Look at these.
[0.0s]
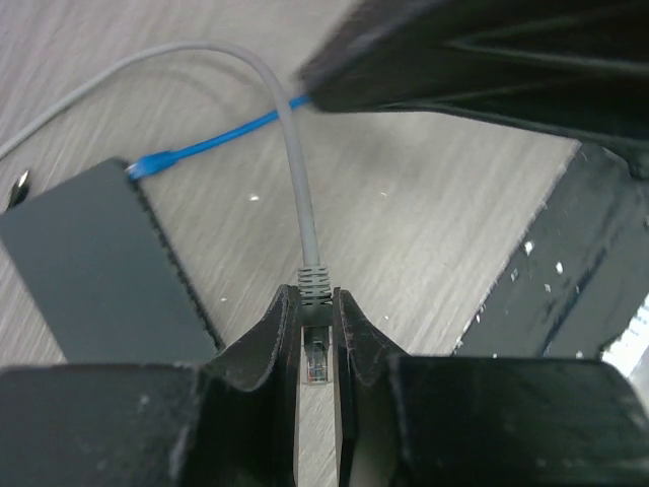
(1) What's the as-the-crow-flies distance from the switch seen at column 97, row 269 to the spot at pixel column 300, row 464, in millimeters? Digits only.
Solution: 213
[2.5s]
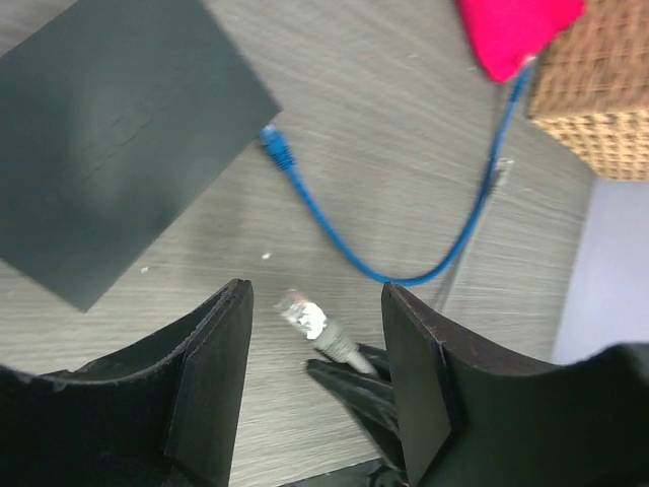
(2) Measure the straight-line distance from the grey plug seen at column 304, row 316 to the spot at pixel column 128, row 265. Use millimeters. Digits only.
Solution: 108
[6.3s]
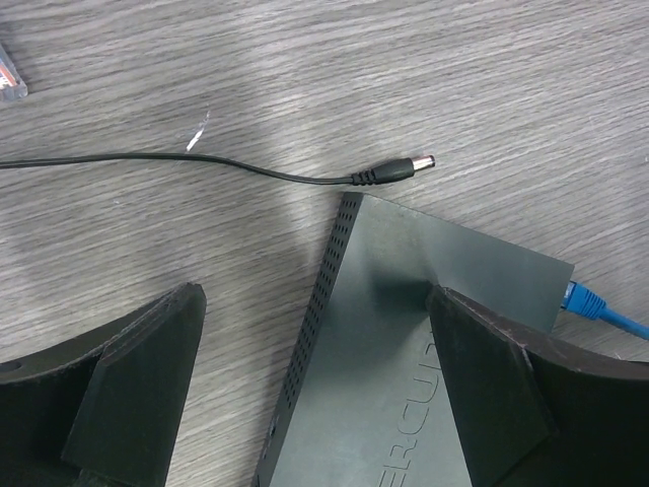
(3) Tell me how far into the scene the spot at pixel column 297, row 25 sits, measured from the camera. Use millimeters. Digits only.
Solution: 151
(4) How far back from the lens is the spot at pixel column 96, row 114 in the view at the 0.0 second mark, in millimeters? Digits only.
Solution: 291
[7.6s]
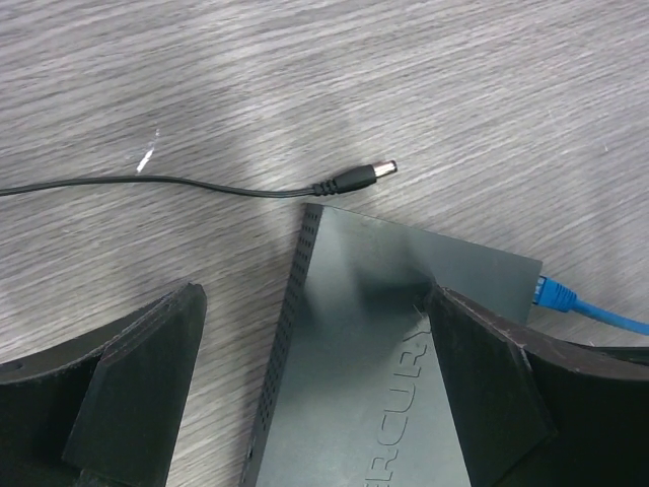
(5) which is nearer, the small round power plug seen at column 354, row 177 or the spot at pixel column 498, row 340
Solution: spot at pixel column 498, row 340
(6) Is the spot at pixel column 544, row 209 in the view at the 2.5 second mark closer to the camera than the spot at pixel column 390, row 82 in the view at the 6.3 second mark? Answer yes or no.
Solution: no
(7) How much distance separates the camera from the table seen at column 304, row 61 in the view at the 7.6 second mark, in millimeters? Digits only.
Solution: 153
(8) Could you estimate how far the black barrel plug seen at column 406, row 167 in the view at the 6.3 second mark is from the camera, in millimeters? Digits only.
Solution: 161
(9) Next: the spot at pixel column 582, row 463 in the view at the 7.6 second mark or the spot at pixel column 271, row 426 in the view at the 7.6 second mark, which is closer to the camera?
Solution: spot at pixel column 582, row 463 in the view at the 7.6 second mark
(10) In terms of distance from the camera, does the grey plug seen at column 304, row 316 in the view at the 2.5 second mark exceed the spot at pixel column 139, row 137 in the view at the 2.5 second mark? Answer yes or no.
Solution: no
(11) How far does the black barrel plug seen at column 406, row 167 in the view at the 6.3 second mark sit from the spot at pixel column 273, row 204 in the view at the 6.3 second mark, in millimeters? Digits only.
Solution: 56
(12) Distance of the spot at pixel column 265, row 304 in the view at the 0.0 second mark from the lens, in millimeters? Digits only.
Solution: 302
